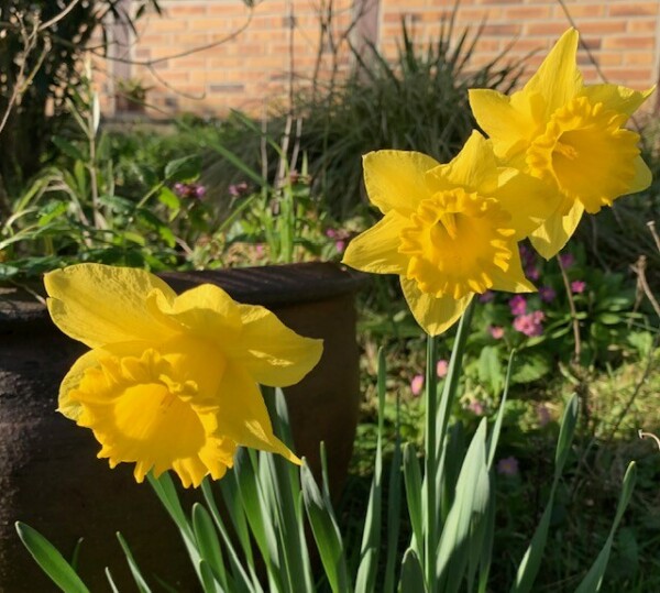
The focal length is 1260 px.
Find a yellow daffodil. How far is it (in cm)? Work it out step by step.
Pixel: (172, 370)
Edge pixels: (48, 310), (297, 458)
Size in the image = sqrt((297 - 48)^2 + (458 - 310)^2) = 290 px
True size ≈ 8.9 cm
Depth = focal length * true size / size in the image = 1260 * 8.9 / 290 = 38.7 cm
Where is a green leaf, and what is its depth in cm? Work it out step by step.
Pixel: (499, 413)
Edge pixels: (488, 469), (514, 350)
Size in the image = sqrt((514 - 488)^2 + (469 - 350)^2) = 122 px
True size ≈ 4.9 cm
Depth = focal length * true size / size in the image = 1260 * 4.9 / 122 = 50.6 cm
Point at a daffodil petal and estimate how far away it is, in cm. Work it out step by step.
Pixel: (105, 304)
Edge pixels: (46, 292), (171, 330)
Size in the image = sqrt((171 - 46)^2 + (330 - 292)^2) = 131 px
True size ≈ 4.0 cm
Depth = focal length * true size / size in the image = 1260 * 4.0 / 131 = 38.5 cm
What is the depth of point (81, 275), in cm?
38.9
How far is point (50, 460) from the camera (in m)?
0.567
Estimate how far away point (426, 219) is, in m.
0.397
